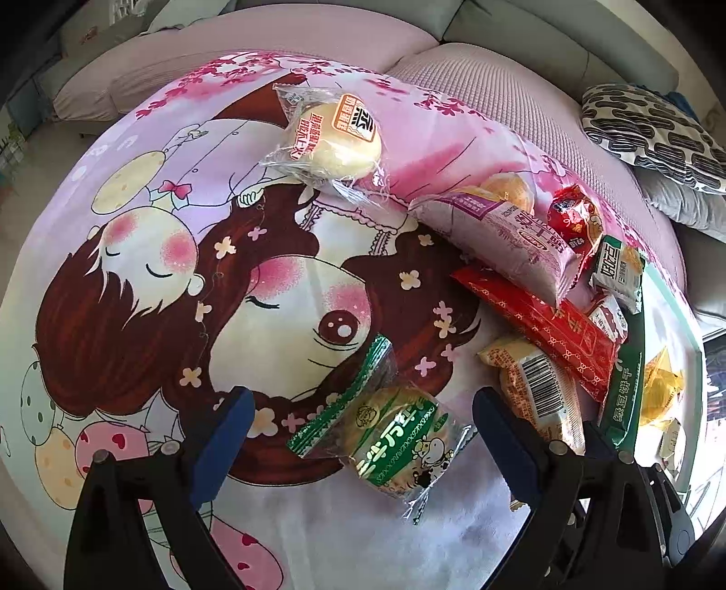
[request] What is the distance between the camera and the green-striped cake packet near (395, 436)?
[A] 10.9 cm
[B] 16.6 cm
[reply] [A]
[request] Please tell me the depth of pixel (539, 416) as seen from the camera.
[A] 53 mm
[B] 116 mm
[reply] [B]
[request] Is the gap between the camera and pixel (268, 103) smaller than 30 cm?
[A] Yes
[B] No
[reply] [A]
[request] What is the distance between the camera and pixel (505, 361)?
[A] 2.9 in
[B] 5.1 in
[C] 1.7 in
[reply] [B]
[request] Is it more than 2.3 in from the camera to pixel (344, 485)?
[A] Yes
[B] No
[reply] [A]
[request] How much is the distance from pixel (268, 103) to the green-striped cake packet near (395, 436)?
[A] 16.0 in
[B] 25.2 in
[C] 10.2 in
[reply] [C]
